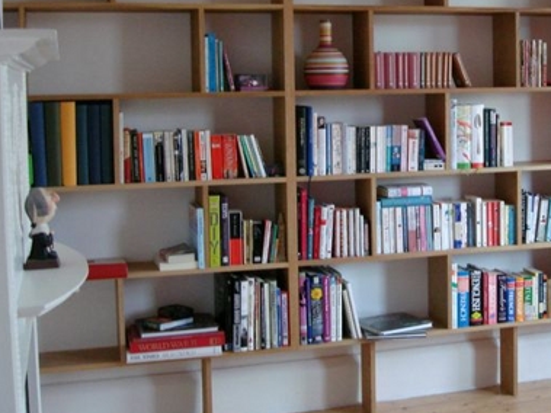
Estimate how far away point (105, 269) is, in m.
3.594
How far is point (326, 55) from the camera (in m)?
3.932
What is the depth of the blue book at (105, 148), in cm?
366.4
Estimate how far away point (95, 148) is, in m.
3.648
